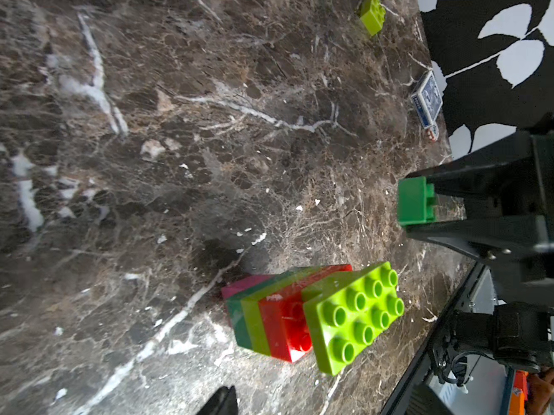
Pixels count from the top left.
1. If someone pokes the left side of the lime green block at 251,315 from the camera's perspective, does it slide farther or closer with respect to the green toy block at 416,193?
closer
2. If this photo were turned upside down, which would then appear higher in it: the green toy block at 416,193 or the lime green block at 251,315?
the lime green block
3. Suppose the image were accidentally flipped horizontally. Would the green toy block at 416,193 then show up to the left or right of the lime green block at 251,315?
left
